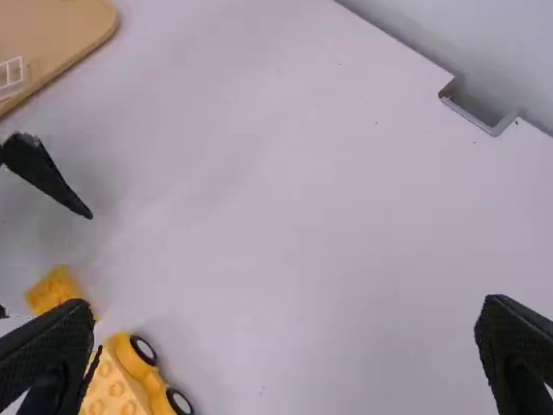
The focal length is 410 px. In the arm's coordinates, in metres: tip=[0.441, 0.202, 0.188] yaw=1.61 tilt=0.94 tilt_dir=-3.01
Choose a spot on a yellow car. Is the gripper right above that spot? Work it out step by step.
Yellow car: at (126, 386)
Going straight down, the gripper lands at: (330, 362)
Offset right in the image ≈ -0.135 m
Offset up in the image ≈ -0.015 m
Image right, in the arm's axes = (cos(yaw), sin(yaw)) = (cos(1.61), sin(1.61)) = (-0.039, 0.999)
Image up, in the arm's axes = (-sin(yaw), cos(yaw)) = (-0.999, -0.039)
Move = offset right × image right + offset up × image up = -0.135 × (-0.039, 0.999) + (-0.015) × (-0.999, -0.039) = (0.020, -0.134) m
New position = tip + move = (0.441, 0.202) + (0.020, -0.134) = (0.461, 0.068) m
Length of the move = √(0.020² + (-0.134)²) = 0.135 m
Lined up (within 0.02 m)? 0.135 ≥ 0.02, so no
